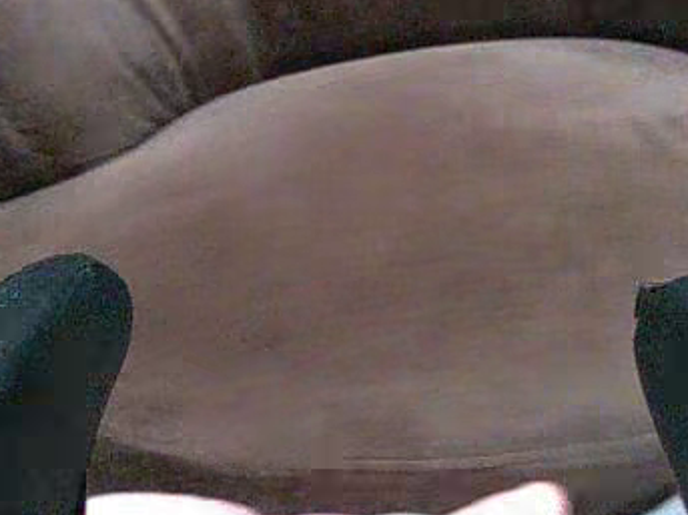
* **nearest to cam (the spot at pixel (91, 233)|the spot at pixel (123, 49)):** The spot at pixel (91, 233).
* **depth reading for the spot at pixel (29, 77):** 651 mm.
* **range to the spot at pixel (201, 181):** 584 mm.
